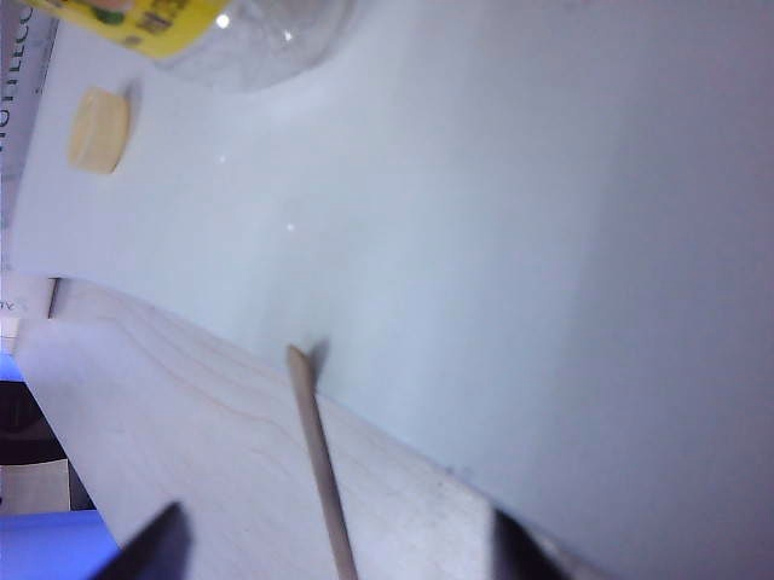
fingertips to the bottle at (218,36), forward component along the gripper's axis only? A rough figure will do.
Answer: 6 centimeters.
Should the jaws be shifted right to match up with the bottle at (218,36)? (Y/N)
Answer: N.
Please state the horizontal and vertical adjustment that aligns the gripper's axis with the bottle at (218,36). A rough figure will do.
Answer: 3 centimeters left, 7 centimeters up.
